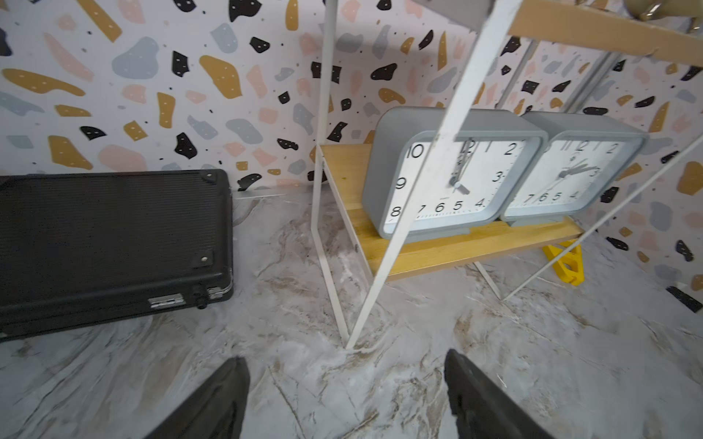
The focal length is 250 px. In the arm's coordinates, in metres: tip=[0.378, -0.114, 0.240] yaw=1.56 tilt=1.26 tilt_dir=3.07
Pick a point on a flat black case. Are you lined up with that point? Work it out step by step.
Flat black case: at (106, 236)
Spot straight below the gripper: below the picture
Offset right in the picture ≈ -0.267 m
Offset up in the picture ≈ 0.173 m
Picture right, in the arm's axes = (cos(yaw), sin(yaw)) = (cos(1.56), sin(1.56)) = (0.011, 1.000)
Picture up, in the arm's axes = (-sin(yaw), cos(yaw)) = (-1.000, 0.011)
Move = offset right × picture right + offset up × picture up = -0.267 × (0.011, 1.000) + 0.173 × (-1.000, 0.011) = (-0.176, -0.265) m
Goal = tip + move = (0.378, -0.114) + (-0.176, -0.265) = (0.202, -0.379) m
Length of the move = √((-0.176)² + (-0.265)²) = 0.318 m
Lined up (within 0.02 m)? 0.318 ≥ 0.02, so no
